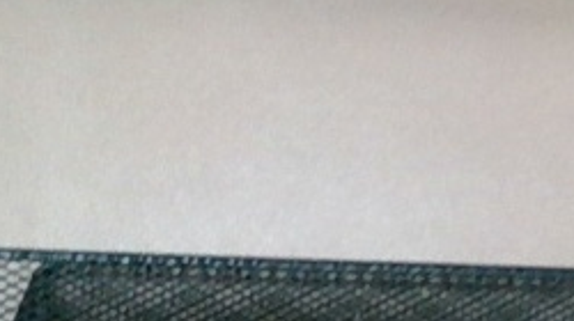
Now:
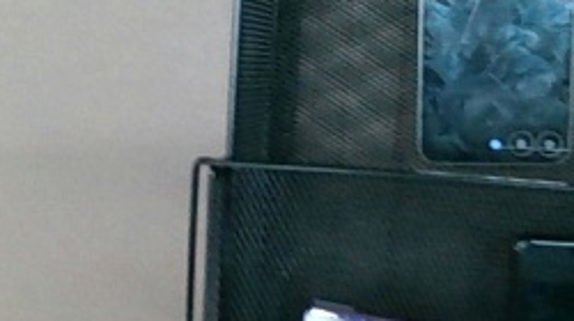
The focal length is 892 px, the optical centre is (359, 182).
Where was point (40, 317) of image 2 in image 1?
out of view
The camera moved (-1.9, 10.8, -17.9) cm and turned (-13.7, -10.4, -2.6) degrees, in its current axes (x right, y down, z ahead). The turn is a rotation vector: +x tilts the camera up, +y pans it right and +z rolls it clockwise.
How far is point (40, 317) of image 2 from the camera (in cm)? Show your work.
In image 1: out of view, so can't triangulate
Depth ≈ 53.5 cm
